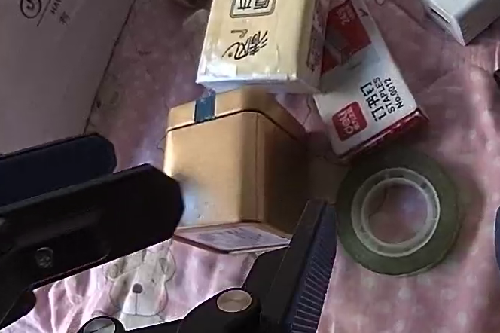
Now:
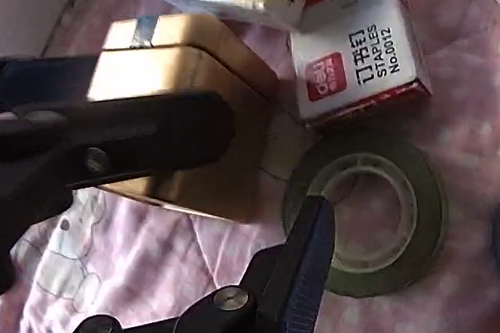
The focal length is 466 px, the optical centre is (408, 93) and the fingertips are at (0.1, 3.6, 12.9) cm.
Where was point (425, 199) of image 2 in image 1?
[443, 192]
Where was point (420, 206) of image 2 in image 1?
[441, 198]
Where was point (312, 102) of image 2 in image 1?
[343, 141]
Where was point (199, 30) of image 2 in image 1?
[253, 98]
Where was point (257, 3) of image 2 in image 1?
[290, 75]
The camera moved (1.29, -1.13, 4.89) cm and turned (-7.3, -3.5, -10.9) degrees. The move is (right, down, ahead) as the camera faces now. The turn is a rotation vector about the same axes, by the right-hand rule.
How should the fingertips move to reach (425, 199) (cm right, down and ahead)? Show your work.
In image 1: (443, 192)
Lens distortion: small
Without the rotation = (443, 192) rotated by (7.3, 3.5, 10.9) degrees = (457, 139)
Parallax in y = 139 - 199 = -60 px
Pixels from centre = 139 - 93 = 46 px
Depth = (focal length × move down - pixels from centre × move ahead) / parallax = (466 × (-1.13) - 46 × 4.89) / (-60) = (-526.58 - 224.94) / (-60) = -751.52 / (-60) = 12.5 cm
Right of the camera = (x - centre x) × depth / focal length = (425 - 408) × 12.5 / 466 = 0.5 cm
Down from the camera = (y - centre y) × depth / focal length = (199 - 93) × 12.5 / 466 = 2.8 cm
From the fingertips = (right, down, depth) - fingertips = (0.5, 2.8, 12.5) - (0.1, 3.6, 12.9) = (0.4, -0.8, -0.4) cm
Between the fingers? yes
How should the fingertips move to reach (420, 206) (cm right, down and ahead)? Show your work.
In image 1: (441, 198)
Lens distortion: small
Without the rotation = (441, 198) rotated by (7.3, 3.5, 10.9) degrees = (454, 145)
Parallax in y = 145 - 206 = -61 px
Pixels from centre = 145 - 93 = 52 px
Depth = (focal length × move down - pixels from centre × move ahead) / parallax = (466 × (-1.13) - 52 × 4.89) / (-61) = (-526.58 - 254.28) / (-61) = -780.86 / (-61) = 12.8 cm
Right of the camera = (x - centre x) × depth / focal length = (420 - 408) × 12.8 / 466 = 0.3 cm
Down from the camera = (y - centre y) × depth / focal length = (206 - 93) × 12.8 / 466 = 3.1 cm
From the fingertips = (right, down, depth) - fingertips = (0.3, 3.1, 12.8) - (0.1, 3.6, 12.9) = (0.2, -0.5, -0.1) cm
Between the fingers? yes
